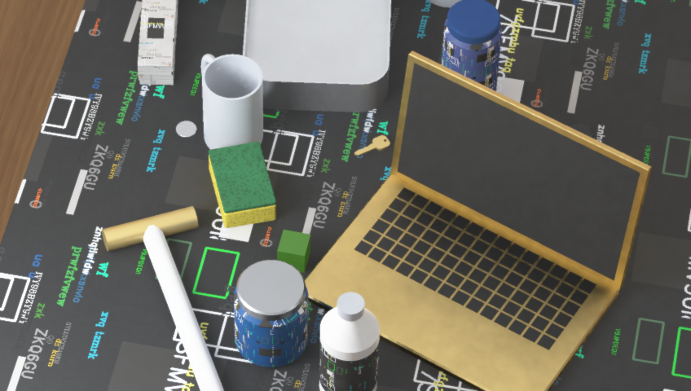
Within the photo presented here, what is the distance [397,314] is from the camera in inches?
124.17

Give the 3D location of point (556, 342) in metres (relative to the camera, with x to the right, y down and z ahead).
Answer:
(0.241, 0.168, 3.134)

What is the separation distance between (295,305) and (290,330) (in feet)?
0.12

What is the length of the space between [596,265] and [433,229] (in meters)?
0.20

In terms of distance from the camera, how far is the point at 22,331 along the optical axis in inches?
123.78

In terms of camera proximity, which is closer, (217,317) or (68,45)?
(217,317)

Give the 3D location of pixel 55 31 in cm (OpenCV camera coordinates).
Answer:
(-45.7, -25.8, 431.2)

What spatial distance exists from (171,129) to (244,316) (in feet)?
1.20

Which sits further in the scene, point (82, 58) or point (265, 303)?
point (82, 58)

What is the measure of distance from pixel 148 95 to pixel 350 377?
525 mm

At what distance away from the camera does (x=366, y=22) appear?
11.308 ft

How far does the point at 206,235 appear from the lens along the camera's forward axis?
323.5 cm

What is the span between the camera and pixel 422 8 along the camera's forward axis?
346.7 cm

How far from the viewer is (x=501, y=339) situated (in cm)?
313.5

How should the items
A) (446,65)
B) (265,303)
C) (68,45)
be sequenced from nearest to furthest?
(265,303), (446,65), (68,45)

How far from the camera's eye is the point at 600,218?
3133 millimetres

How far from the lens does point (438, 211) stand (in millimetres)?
3248

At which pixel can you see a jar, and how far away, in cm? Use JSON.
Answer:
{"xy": [473, 41], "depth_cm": 324.2}
